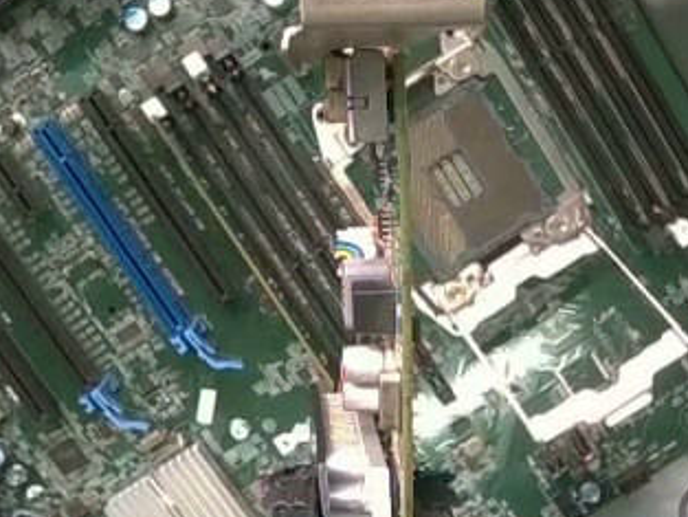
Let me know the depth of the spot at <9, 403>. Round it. 32 cm
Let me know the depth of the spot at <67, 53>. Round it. 31 cm
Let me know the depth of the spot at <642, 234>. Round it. 33 cm
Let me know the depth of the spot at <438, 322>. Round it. 33 cm
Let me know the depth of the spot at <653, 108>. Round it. 32 cm
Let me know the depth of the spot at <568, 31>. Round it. 32 cm
